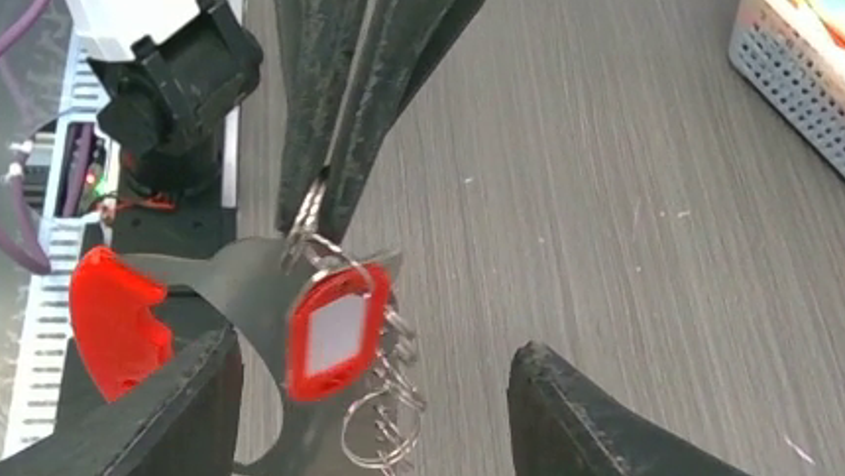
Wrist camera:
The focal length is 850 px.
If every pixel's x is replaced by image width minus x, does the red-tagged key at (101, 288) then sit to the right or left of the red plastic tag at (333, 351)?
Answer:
right
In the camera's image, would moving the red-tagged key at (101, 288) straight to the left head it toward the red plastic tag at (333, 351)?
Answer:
no
